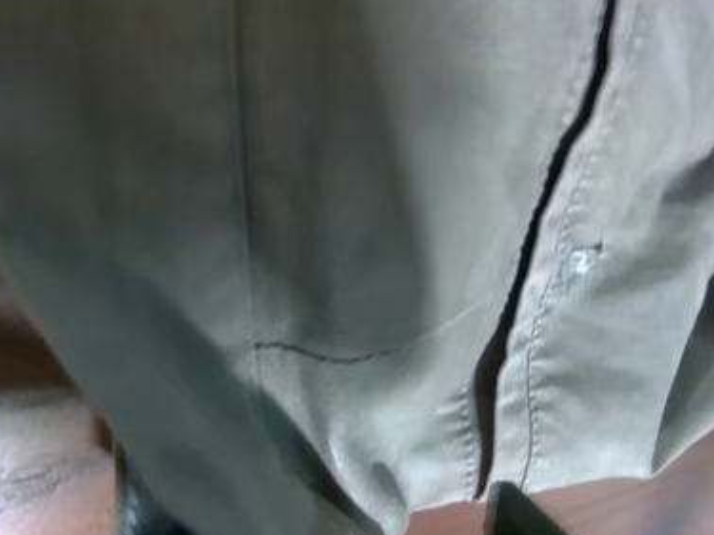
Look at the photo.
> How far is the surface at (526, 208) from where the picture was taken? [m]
0.131
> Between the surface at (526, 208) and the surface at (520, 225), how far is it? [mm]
4
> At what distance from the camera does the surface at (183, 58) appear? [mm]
86
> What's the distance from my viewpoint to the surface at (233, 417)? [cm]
10.6
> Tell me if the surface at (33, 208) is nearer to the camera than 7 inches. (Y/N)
Y
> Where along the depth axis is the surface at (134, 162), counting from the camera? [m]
0.087
